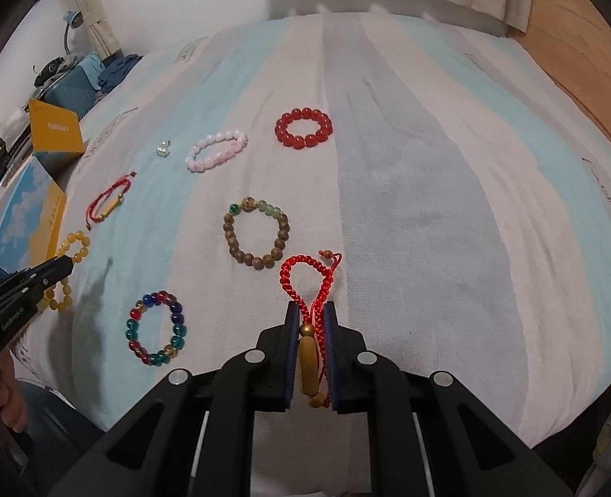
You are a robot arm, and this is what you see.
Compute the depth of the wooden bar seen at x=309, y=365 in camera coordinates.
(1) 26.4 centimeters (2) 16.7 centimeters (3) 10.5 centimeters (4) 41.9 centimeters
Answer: (3) 10.5 centimeters
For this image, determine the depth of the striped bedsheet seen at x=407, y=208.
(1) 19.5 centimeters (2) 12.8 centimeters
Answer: (1) 19.5 centimeters
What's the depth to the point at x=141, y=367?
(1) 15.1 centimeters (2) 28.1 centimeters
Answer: (1) 15.1 centimeters
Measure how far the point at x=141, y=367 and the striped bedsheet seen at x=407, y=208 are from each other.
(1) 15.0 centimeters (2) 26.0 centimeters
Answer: (2) 26.0 centimeters
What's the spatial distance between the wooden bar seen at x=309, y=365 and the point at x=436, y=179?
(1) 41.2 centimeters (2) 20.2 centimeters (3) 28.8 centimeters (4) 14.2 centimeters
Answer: (2) 20.2 centimeters
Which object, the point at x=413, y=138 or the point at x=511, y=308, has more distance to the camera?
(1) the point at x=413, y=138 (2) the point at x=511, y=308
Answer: (1) the point at x=413, y=138
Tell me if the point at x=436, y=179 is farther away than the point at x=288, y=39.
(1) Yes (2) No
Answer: (2) No
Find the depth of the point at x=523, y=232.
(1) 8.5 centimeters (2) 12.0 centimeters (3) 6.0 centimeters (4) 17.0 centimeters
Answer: (4) 17.0 centimeters
